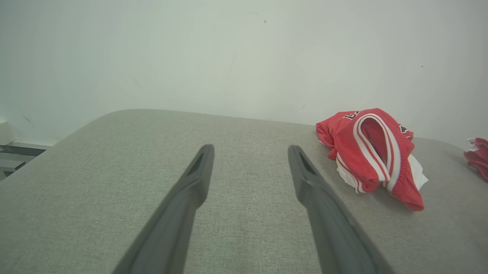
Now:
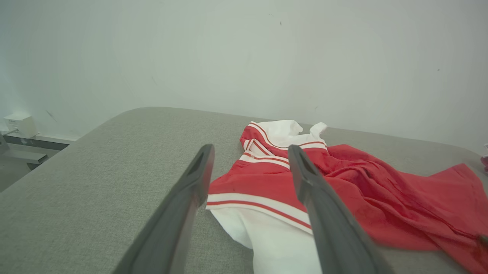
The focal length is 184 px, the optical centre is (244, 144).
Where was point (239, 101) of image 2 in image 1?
[225, 101]
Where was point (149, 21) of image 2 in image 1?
[128, 19]
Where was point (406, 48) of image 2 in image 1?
[389, 46]
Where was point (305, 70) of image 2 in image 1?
[290, 69]
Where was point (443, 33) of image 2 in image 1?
[424, 31]
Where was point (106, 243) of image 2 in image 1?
[77, 258]
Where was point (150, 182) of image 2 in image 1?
[126, 189]
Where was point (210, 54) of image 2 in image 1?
[193, 54]
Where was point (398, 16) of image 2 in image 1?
[380, 14]
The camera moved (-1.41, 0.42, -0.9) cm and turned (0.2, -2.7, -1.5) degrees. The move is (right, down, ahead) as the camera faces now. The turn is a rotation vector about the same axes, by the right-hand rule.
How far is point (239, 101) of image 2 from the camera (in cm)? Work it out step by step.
Same point in image 1: (225, 101)
Lens distortion: small
Without the rotation = (225, 101) rotated by (-0.2, 2.7, 1.5) degrees = (235, 101)
Parallax in x = 235 - 239 = -4 px, too small to triangulate
Estimated depth: about 66.0 cm
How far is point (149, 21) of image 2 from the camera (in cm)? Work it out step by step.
Same point in image 1: (128, 19)
Lens distortion: too large to triangulate
Estimated depth: about 54.7 cm
